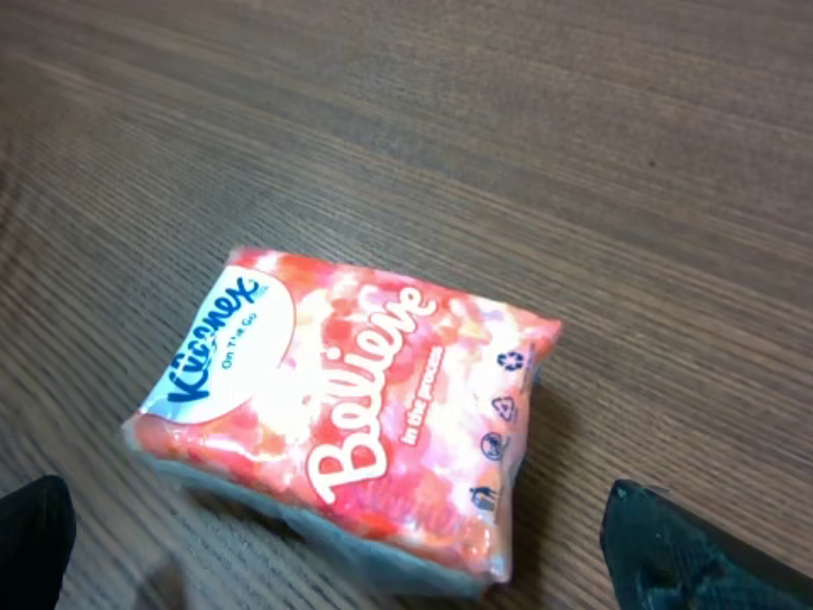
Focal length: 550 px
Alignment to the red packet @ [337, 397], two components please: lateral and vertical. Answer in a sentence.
Shift it 0.0 inches right and 0.6 inches up.
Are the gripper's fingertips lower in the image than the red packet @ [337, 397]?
Yes.
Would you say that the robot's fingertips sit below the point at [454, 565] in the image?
No.
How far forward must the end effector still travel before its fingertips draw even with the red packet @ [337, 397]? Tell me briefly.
Something like 0.4 inches.
